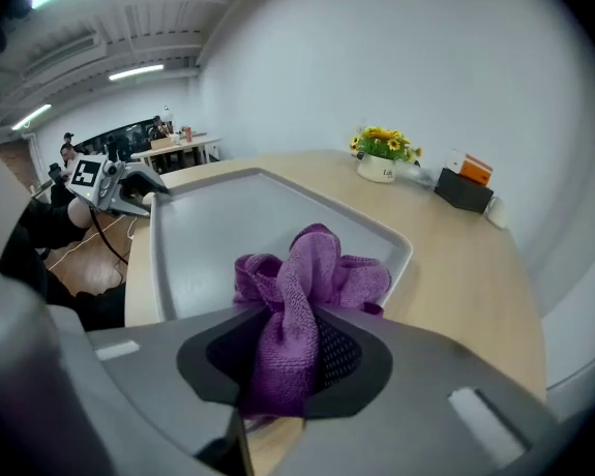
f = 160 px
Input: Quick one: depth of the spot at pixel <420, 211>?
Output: ~12.8 in.
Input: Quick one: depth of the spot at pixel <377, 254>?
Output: ~7.3 in.
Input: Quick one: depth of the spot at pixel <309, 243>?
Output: ~4.6 in.
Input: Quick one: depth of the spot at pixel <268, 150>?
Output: ~57.1 in.
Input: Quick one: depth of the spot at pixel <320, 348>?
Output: ~3.0 in.
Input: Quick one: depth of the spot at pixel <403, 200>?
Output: ~14.4 in.
